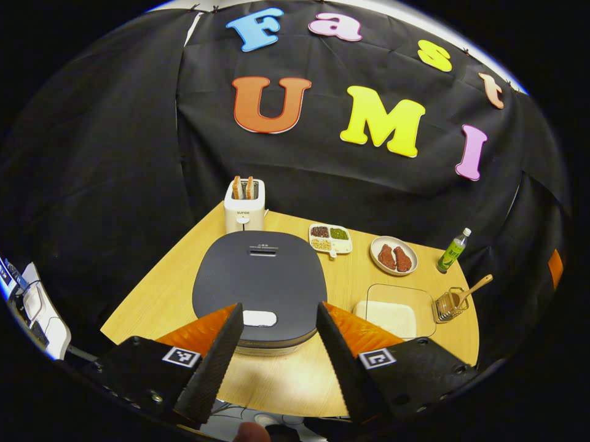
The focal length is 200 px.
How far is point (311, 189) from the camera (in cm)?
81.5
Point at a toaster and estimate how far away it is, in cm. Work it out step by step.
Position in the image: (244, 209)
Opposite edges: (223, 207), (264, 204)
Size in the image = sqrt((264 - 223)**2 + (207 - 204)**2) = 41 px
Physical size ~ 11.7 cm
Distance from the camera = focal length * physical size / size in the image = 200 * 11.7 / 41 = 57.1 cm
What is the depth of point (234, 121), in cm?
72.1
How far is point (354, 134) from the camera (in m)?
0.673
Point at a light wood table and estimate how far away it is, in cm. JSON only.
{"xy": [169, 294], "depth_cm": 43.0}
